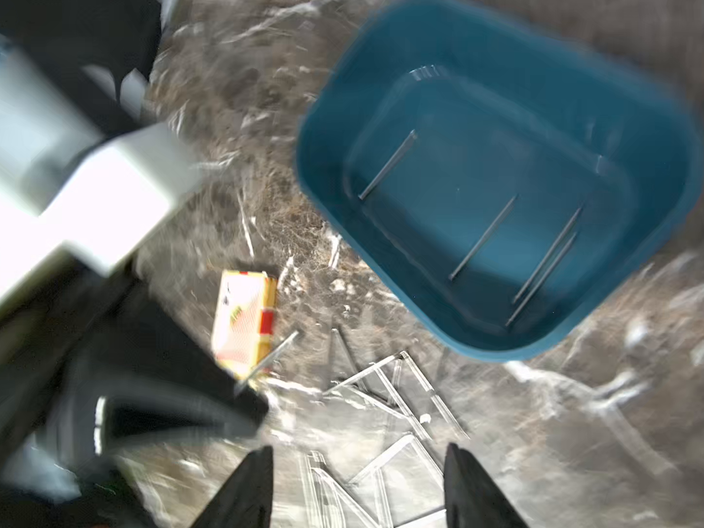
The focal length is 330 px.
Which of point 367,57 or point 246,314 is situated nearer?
point 367,57

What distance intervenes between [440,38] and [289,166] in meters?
0.19

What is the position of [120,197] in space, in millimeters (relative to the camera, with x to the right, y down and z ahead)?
(-59, -16, 84)

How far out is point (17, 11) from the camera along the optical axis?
0.47 meters

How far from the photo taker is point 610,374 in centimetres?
20.8

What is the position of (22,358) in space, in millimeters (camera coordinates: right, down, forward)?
(-107, 29, 106)

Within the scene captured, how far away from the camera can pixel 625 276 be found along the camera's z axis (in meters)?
0.16

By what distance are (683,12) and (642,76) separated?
0.04m

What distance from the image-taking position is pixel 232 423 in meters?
0.15

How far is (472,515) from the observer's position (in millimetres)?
70

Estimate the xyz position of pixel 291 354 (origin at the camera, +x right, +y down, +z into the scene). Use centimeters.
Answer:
(-6.2, 8.6, 33.2)

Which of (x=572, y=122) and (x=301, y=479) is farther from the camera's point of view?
(x=301, y=479)

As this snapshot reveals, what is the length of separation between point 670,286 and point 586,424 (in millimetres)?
96

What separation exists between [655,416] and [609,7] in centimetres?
26.7

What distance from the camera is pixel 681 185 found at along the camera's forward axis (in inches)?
6.31

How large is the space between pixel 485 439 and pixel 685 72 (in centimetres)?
26.7

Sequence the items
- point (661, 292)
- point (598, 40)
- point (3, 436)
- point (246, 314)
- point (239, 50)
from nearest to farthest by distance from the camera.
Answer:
point (3, 436) → point (661, 292) → point (598, 40) → point (246, 314) → point (239, 50)

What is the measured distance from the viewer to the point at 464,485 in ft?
0.25

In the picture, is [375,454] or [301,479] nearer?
[375,454]

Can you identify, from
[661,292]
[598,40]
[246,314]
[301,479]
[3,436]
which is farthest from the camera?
[246,314]

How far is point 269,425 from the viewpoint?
0.33 m

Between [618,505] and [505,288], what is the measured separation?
0.457 ft

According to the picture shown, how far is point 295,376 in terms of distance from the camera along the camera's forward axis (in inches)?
12.83
